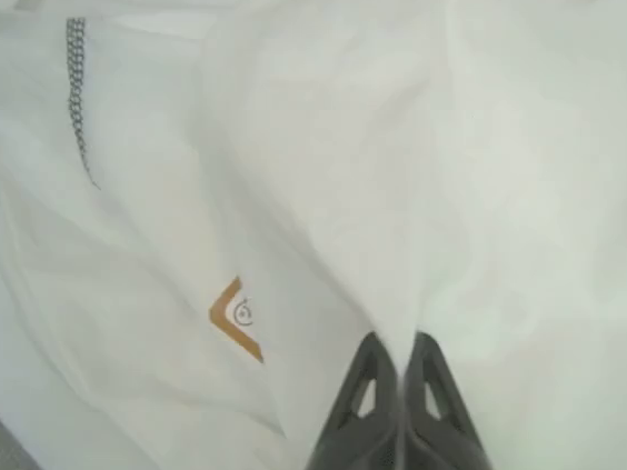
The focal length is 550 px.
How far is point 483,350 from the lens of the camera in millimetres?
120

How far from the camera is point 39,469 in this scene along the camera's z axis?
0.152m

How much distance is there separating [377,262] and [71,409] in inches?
3.96

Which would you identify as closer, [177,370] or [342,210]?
[342,210]

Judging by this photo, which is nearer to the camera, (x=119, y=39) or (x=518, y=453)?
(x=518, y=453)

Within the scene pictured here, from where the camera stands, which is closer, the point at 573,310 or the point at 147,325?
the point at 573,310

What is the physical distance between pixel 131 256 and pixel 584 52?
0.466ft

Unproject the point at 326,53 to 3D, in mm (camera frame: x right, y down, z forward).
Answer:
(4, -50, 158)

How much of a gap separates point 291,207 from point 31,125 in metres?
0.110

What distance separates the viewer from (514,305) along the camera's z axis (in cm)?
12.3

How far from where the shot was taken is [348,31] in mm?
162

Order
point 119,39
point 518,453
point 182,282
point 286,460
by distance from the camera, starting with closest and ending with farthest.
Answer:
point 518,453 → point 286,460 → point 182,282 → point 119,39

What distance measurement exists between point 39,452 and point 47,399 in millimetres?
15

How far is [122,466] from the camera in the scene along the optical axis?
0.148 metres

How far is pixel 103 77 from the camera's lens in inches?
7.34

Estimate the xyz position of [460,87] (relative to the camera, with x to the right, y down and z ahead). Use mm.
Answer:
(41, -40, 151)

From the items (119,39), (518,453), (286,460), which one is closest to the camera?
(518,453)

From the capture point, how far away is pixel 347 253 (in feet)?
0.392

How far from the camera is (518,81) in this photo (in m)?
0.152

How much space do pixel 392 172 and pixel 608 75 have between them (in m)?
0.070

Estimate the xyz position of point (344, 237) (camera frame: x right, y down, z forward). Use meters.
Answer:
(0.007, 0.001, 0.123)

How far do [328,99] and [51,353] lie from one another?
106 millimetres

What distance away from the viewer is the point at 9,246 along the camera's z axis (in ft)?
0.587
